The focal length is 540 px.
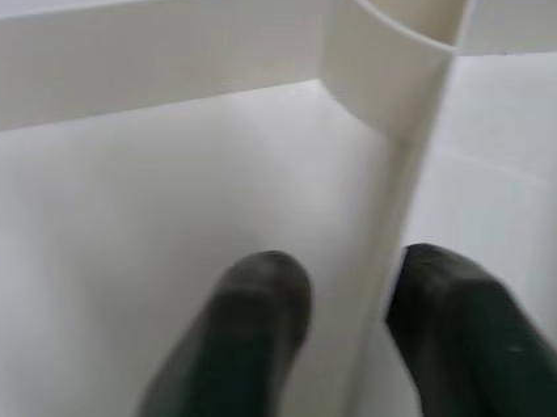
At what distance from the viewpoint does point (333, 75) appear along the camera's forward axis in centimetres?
15.2

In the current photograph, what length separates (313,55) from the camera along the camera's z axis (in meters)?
0.15

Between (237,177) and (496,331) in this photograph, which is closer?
(496,331)

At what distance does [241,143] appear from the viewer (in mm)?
153

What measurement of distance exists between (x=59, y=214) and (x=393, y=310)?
94mm

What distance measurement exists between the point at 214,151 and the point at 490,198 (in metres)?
0.08

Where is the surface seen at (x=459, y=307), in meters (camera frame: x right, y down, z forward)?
(0.025, 0.014, 0.071)

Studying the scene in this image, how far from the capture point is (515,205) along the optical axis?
0.463 ft

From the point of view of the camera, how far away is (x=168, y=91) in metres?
0.16

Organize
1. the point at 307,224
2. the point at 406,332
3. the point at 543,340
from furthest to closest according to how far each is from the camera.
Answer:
the point at 307,224 > the point at 406,332 > the point at 543,340

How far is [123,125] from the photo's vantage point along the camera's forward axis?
0.15 meters

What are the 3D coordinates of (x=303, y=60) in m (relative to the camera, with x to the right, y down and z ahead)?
(0.008, -0.043, 0.154)

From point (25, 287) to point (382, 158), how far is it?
9.9 centimetres

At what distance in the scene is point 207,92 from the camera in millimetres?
160

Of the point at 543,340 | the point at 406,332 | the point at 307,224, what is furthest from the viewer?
the point at 307,224

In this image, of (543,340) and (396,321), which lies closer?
(543,340)

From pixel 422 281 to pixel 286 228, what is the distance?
6.0 centimetres

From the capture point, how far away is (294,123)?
154mm

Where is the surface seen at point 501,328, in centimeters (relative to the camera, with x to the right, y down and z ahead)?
(2.9, 1.5, 6.5)

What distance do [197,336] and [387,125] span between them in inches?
3.70

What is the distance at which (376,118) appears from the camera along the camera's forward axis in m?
0.15

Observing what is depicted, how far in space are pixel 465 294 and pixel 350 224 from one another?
6.4 centimetres
